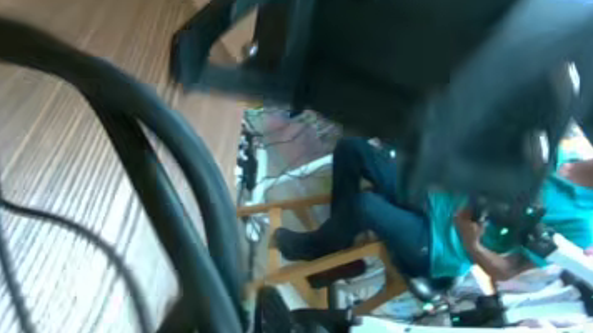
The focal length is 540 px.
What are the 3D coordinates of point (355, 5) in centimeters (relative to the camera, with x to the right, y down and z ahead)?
(2.1, -5.9, 19.7)

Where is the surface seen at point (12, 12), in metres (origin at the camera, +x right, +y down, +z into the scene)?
(-0.248, -0.134, 0.437)

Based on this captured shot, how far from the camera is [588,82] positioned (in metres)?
0.166

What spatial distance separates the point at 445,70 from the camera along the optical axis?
18.8 centimetres

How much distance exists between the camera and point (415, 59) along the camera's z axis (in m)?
0.192

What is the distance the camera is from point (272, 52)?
0.658 ft

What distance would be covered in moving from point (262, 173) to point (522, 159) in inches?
98.51

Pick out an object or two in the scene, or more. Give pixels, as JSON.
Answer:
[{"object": "cables", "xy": [115, 107]}]

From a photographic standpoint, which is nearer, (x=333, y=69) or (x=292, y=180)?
(x=333, y=69)

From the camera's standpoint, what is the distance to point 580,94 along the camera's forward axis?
0.552 ft

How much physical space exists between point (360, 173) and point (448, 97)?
5.666 feet

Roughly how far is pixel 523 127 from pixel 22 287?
0.344 m

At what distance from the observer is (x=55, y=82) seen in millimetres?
461

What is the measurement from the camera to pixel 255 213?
2237 millimetres

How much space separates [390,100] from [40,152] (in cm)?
32.9

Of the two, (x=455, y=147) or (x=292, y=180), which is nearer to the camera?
(x=455, y=147)

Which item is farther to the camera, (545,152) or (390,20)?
(390,20)

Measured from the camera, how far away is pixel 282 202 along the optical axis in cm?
222.0
